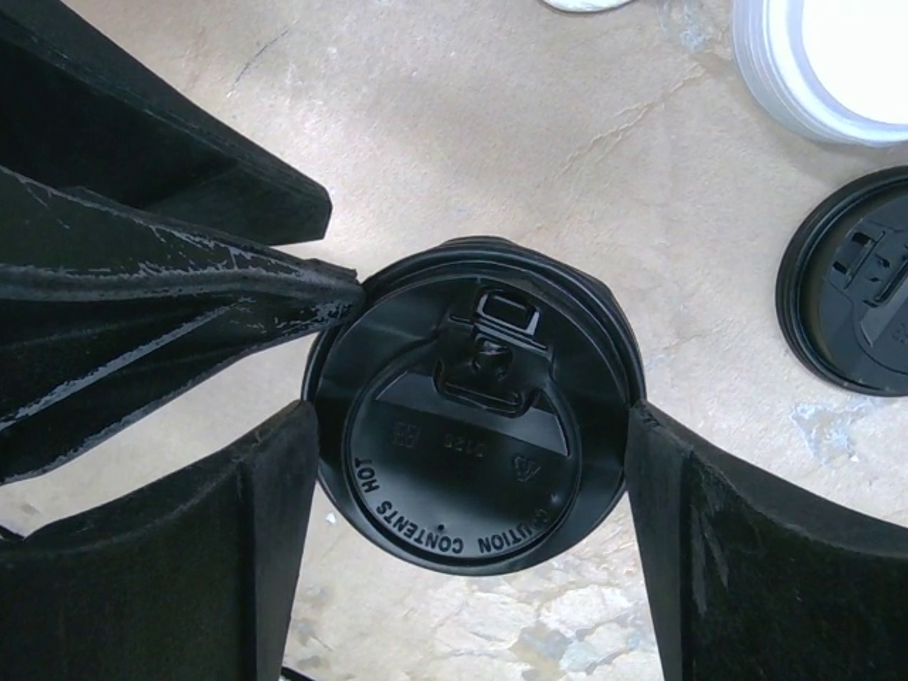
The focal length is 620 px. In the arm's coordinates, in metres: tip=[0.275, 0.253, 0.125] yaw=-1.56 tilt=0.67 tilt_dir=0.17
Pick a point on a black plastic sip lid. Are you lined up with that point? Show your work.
Black plastic sip lid: at (473, 386)
Where the gripper would land if lowered straight down: (471, 413)
Error right in the image ≈ 0.000 m
Error up in the image ≈ 0.007 m
Image right, in the arm's axes = (cos(yaw), sin(yaw)) = (cos(-1.56), sin(-1.56)) = (0.011, -1.000)
Image up, in the arm's axes = (-sin(yaw), cos(yaw)) = (1.000, 0.011)
Move = error right × image right + error up × image up = 0.000 × (0.011, -1.000) + 0.007 × (1.000, 0.011) = (0.007, 0.000) m
Target = tip + move = (0.275, 0.253) + (0.007, 0.000) = (0.282, 0.253) m
Distance to move = √(0.007² + 0.000²) = 0.007 m
Lined up (within 0.02 m)? 0.007 < 0.02, so yes
